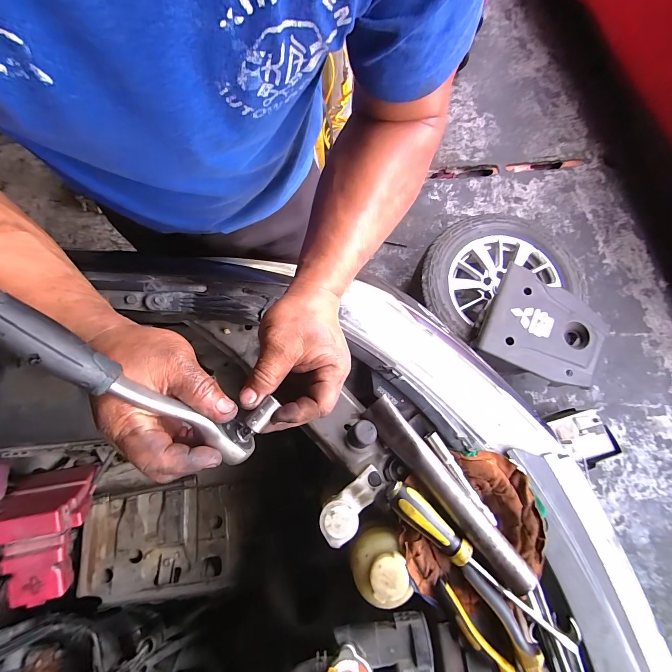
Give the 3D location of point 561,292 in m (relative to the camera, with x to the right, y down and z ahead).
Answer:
(0.910, -0.172, 1.288)

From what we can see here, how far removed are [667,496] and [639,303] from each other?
3.032 feet

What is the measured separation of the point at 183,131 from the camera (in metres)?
0.231

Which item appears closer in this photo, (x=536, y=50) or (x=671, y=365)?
(x=671, y=365)

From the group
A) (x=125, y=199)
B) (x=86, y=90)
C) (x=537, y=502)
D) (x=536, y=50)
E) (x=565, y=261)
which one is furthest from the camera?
(x=536, y=50)

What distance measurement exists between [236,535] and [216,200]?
0.507 metres

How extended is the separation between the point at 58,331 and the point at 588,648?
0.572m

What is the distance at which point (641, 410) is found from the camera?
1.459 metres

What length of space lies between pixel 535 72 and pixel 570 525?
8.474ft

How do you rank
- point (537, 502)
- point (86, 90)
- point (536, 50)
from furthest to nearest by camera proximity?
point (536, 50), point (537, 502), point (86, 90)

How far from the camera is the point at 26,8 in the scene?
0.149 meters

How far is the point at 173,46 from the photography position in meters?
0.177

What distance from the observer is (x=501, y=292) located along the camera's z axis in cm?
131.6

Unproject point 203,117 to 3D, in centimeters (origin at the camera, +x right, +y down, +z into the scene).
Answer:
(-9.3, -15.3, 22.8)

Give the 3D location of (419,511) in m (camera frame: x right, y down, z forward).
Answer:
(0.090, 0.192, 0.344)

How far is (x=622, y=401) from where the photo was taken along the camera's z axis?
1.492 m

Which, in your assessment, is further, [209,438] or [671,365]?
[671,365]

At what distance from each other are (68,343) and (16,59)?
147mm

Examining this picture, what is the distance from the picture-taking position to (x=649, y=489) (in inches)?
53.43

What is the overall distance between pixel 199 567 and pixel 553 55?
3025mm

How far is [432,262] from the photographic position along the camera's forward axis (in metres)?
1.403

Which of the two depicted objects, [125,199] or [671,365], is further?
[671,365]

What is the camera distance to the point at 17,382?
0.340 meters
